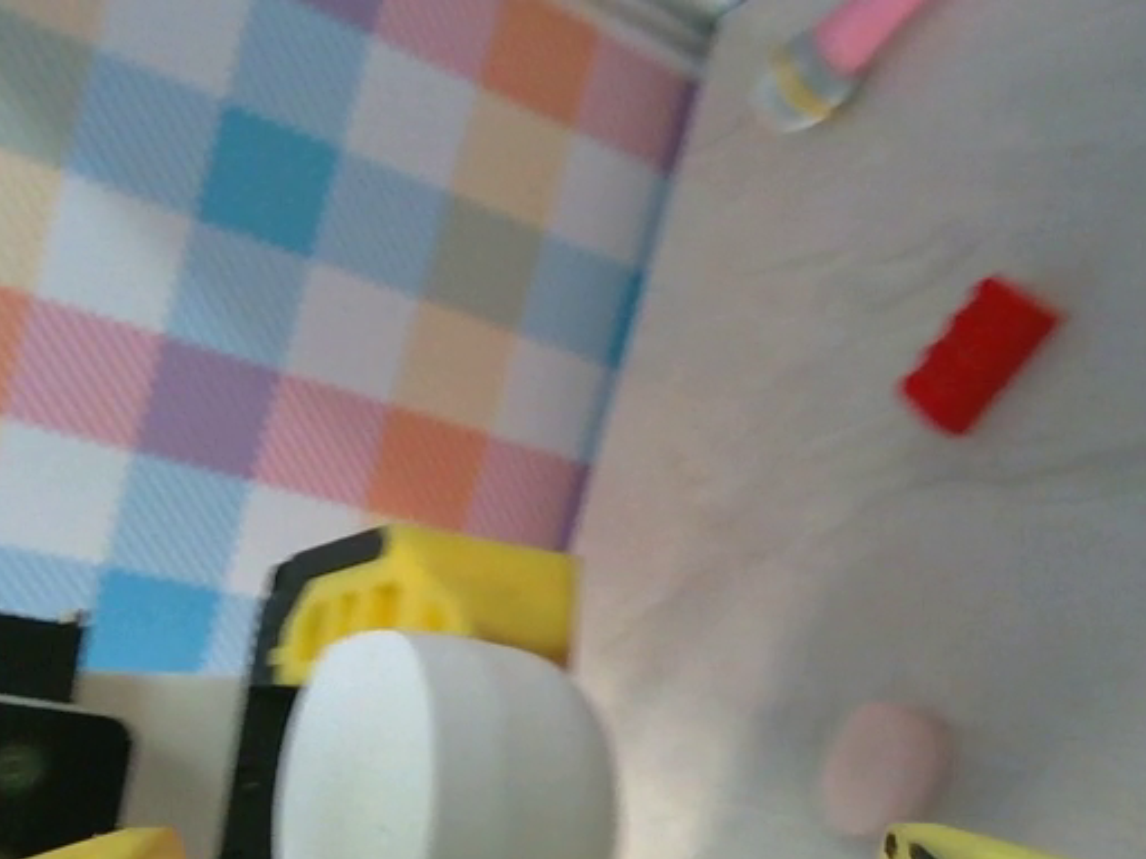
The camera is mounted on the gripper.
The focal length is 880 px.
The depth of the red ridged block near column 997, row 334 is 36.6 centimetres.
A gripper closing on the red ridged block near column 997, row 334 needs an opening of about 3.3 centimetres.
